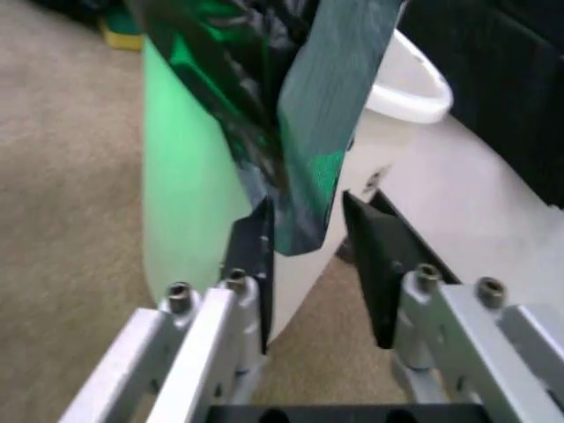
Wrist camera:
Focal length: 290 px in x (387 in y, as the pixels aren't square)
### How far does the camera sit from the spot at <479, 48>?
approximately 40.0 centimeters

### If you stretched a string from the spot at <524, 129> straight to the spot at <176, 165>, how long would it be?
approximately 45.6 centimeters

### When you look at this photo, can you tell me which of the two, the spot at <524, 129> or the spot at <433, 157>, is positioned farther away from the camera that took it?
the spot at <433, 157>

### Distance of the spot at <176, 165> from the lens?
approximately 20.4 centimeters

### Depth of the spot at <25, 39> minus depth of the spot at <160, 194>?
approximately 27.1 centimeters

### The spot at <298, 391> — depth?
approximately 33.9 centimeters

